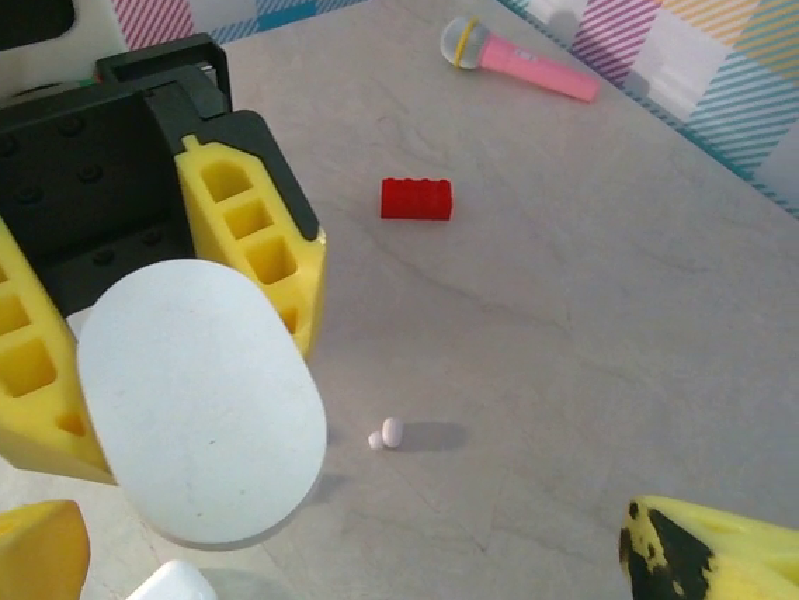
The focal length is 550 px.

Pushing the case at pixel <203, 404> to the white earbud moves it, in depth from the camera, farther
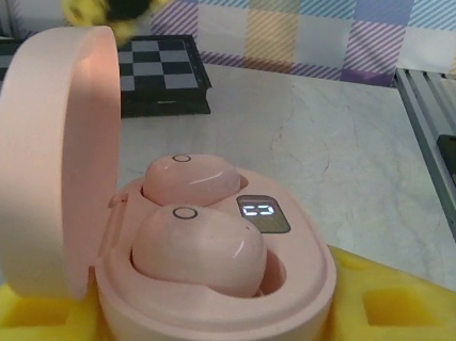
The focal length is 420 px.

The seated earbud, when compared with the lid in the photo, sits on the right.
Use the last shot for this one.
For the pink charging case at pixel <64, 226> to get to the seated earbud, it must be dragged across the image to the right.
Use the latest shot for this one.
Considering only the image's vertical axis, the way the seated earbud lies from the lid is down.
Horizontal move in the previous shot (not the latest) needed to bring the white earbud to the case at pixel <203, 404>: left.
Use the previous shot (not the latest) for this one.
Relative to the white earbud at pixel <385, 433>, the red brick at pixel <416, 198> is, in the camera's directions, 3.6 cm right, 18.7 cm up and 11.1 cm forward.
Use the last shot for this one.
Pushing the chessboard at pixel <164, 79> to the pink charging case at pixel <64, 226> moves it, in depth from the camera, closer
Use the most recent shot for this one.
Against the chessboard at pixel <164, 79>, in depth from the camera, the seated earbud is closer.
